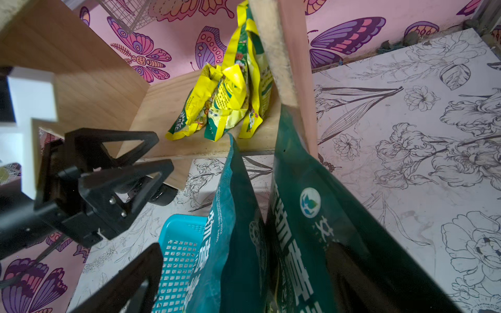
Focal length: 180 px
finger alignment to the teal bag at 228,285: 1.2 centimetres left and 3.7 centimetres down
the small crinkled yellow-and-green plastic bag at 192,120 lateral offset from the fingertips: 6.9 centimetres left
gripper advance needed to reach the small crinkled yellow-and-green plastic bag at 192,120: 14.9 centimetres
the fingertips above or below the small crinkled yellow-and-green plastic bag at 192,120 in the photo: below
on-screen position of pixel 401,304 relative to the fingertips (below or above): below
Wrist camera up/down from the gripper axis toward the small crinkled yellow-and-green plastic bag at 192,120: up
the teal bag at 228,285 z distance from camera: 11.7 centimetres
